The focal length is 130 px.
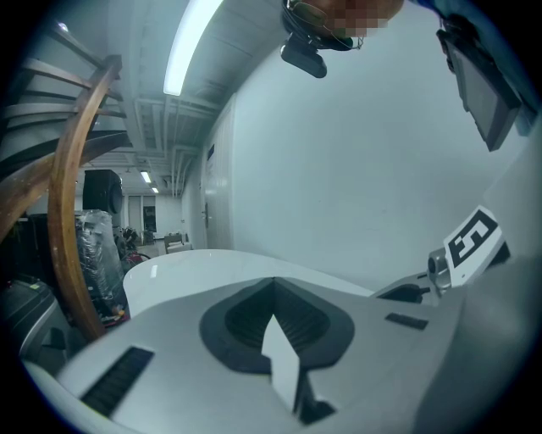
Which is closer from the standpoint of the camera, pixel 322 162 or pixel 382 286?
pixel 382 286

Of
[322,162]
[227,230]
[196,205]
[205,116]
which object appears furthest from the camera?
[196,205]

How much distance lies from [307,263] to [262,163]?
59.9 cm

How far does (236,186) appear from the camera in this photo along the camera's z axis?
1.004 meters

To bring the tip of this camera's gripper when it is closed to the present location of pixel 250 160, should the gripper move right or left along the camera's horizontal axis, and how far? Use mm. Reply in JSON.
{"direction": "left", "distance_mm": 155}

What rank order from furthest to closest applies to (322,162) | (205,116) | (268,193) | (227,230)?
1. (205,116)
2. (227,230)
3. (268,193)
4. (322,162)

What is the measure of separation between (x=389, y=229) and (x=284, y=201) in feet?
1.364

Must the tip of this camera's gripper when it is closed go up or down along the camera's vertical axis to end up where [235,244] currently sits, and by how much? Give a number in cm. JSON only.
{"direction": "down", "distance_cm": 17.5}

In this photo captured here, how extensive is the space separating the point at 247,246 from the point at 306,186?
56.1cm

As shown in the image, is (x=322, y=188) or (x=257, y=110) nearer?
(x=322, y=188)

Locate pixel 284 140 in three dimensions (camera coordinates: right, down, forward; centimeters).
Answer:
(6.9, -38.0, 58.3)

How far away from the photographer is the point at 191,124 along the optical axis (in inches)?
59.54

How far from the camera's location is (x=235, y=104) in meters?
1.137

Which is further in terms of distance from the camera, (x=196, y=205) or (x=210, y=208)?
(x=196, y=205)

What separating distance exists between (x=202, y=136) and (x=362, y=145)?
2.432 meters

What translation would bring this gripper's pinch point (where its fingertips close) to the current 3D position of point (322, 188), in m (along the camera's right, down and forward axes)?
(0.173, -0.152, 0.322)

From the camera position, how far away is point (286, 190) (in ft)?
1.870

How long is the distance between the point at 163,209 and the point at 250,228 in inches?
152.32

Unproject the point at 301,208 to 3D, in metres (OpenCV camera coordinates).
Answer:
(0.119, -0.029, 0.503)

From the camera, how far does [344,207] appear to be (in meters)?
0.369

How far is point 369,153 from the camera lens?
0.984ft

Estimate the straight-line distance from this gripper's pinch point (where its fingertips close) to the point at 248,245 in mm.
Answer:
744

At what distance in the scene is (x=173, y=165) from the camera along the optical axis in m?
2.494

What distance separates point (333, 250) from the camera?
15.38 inches

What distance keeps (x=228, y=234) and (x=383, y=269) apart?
1107 millimetres

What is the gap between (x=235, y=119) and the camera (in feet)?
3.695

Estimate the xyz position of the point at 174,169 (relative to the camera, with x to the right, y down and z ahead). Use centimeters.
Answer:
(-242.2, -115.4, 263.8)
